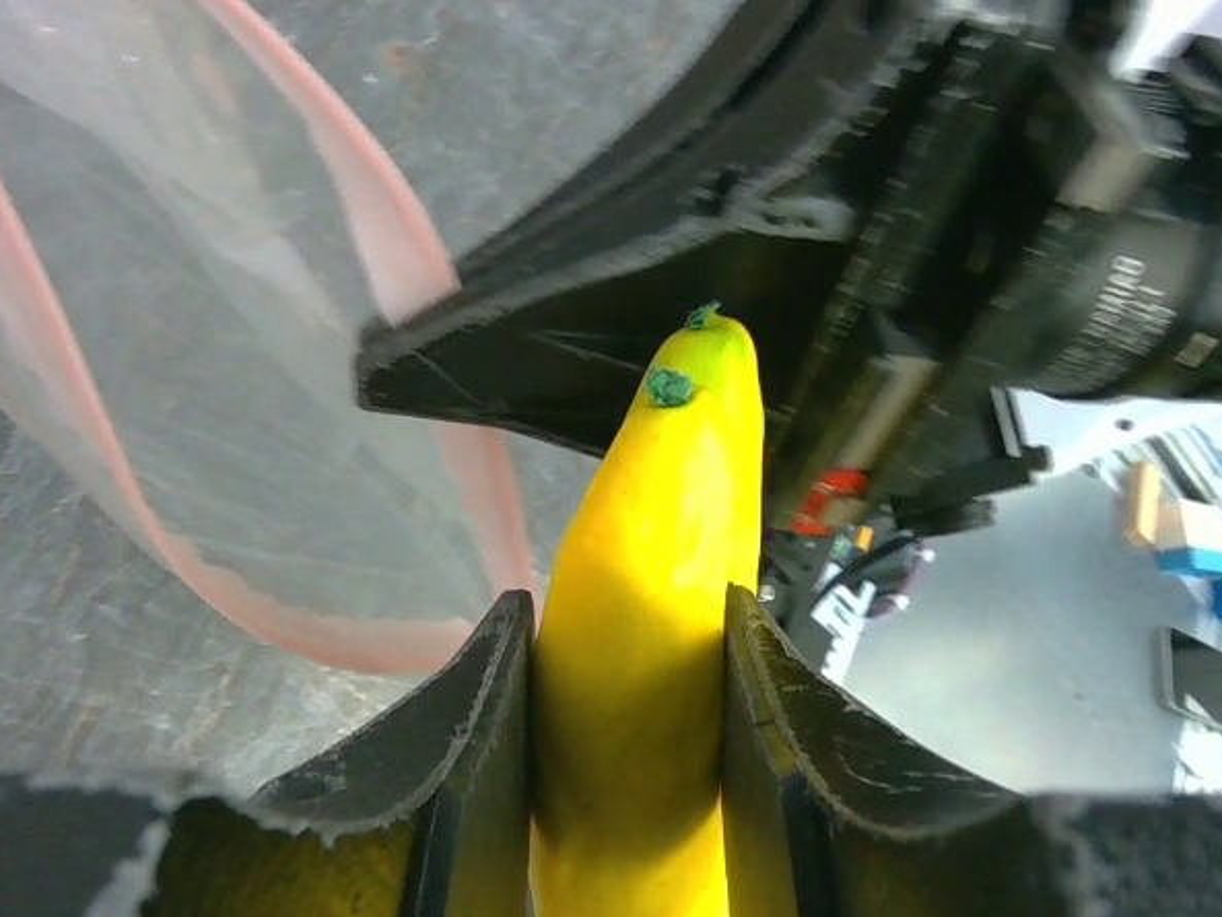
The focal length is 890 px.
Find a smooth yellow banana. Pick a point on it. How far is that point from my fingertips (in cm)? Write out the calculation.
Where the fingertips would meet: pixel (629, 608), depth ≈ 14.9 cm
Smooth yellow banana: pixel (660, 547), depth ≈ 11.5 cm
Ahead = object depth - fingertip depth = 11.5 - 14.9 = -3.4 cm
Right of the fingertips ≈ 0.4 cm
Down from the fingertips ≈ -1.2 cm
Total distance = √(ahead² + right² + down²) = √((-3.4)² + 0.4² + (-1.2)²) = 3.6 cm
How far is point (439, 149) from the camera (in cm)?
43.7
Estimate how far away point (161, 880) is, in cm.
3.2
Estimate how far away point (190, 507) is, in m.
0.34
